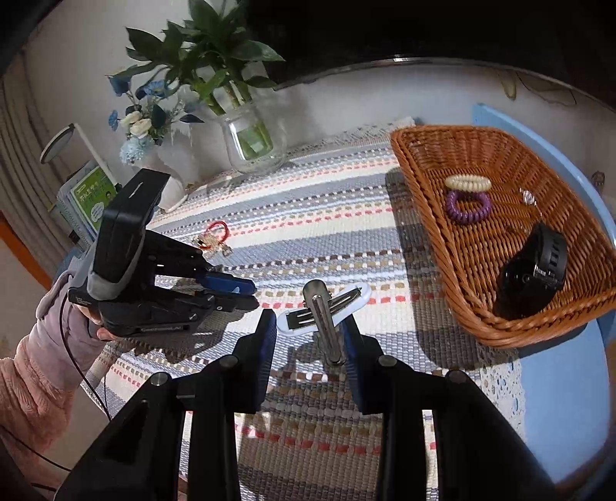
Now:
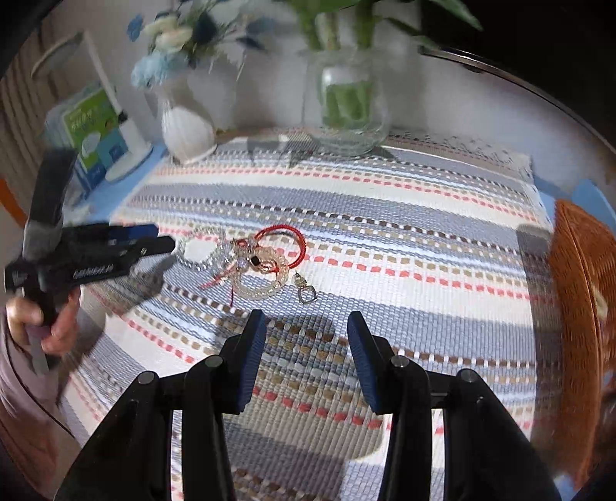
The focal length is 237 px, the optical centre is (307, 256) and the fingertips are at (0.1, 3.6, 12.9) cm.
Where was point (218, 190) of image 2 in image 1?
[187, 219]
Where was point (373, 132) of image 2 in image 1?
[278, 153]
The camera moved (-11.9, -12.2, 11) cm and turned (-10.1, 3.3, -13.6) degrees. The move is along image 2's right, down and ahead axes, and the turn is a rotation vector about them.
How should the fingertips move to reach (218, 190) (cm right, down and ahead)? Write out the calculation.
Match in image 1: (187, 219)
Lens distortion: too large to triangulate
Depth by eye ≈ 30.4 cm
Right of the camera ≈ -12.5 cm
Down from the camera ≈ -9.2 cm
Offset = (right, down, depth) − fingertips = (-12.5, -9.2, 30.4) − (0.1, 3.6, 12.9) = (-12.6, -12.8, 17.5) cm
Would closing now pinch that exact spot? no
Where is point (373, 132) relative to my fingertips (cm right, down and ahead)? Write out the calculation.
Match in image 1: (278, 153)
Lens distortion: too large to triangulate
Depth by eye ≈ 28.1 cm
Right of the camera ≈ 8.9 cm
Down from the camera ≈ -16.8 cm
Offset = (right, down, depth) − fingertips = (8.9, -16.8, 28.1) − (0.1, 3.6, 12.9) = (8.8, -20.4, 15.2) cm
Would closing now pinch that exact spot? no
